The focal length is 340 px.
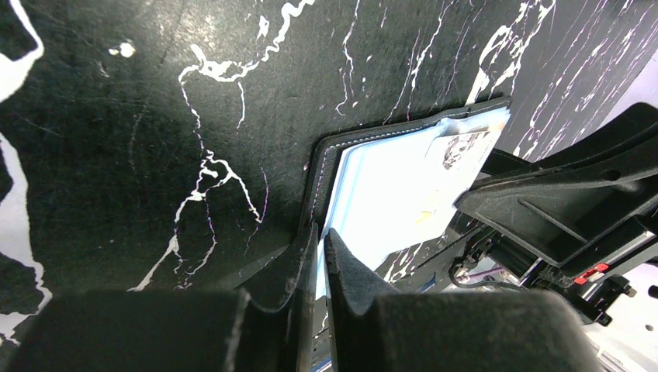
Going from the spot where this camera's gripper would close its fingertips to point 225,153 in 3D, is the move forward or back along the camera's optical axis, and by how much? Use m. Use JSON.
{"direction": "back", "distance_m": 0.051}

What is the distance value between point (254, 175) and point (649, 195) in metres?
0.212

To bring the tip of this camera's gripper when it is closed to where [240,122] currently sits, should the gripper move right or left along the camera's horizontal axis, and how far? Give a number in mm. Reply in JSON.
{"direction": "left", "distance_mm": 21}

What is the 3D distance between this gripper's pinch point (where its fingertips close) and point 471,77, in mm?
109

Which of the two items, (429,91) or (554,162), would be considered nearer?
(429,91)

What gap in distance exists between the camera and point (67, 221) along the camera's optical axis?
0.261 ft

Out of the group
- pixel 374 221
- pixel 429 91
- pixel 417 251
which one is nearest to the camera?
pixel 429 91

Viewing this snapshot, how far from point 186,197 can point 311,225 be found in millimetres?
57

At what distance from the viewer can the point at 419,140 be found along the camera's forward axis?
0.155 meters

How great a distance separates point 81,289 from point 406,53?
0.428 feet

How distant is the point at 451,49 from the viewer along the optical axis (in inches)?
5.59

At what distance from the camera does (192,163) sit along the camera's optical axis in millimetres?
93

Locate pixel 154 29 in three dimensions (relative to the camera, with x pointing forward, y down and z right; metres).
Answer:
(0.068, -0.033, -0.035)

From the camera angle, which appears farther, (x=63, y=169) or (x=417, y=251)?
(x=417, y=251)

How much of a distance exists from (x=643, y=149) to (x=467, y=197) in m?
0.094

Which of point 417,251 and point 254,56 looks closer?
point 254,56

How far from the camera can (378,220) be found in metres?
0.175

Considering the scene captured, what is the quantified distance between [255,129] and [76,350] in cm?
7.7

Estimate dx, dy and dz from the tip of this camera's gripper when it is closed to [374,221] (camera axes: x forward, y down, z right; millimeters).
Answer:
(24, -1, 29)

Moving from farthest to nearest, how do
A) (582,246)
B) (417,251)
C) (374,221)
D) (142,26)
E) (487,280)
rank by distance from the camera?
(487,280) → (417,251) → (582,246) → (374,221) → (142,26)

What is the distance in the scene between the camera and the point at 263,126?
0.332 feet

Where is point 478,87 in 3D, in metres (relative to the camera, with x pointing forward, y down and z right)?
(0.180, -0.055, 0.084)

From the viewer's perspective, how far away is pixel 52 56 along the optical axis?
60 mm

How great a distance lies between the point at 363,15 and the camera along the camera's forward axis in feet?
0.331

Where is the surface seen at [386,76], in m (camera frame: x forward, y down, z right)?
(0.125, -0.042, 0.024)

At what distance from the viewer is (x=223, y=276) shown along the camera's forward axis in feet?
0.435

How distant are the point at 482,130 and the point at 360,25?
120 mm
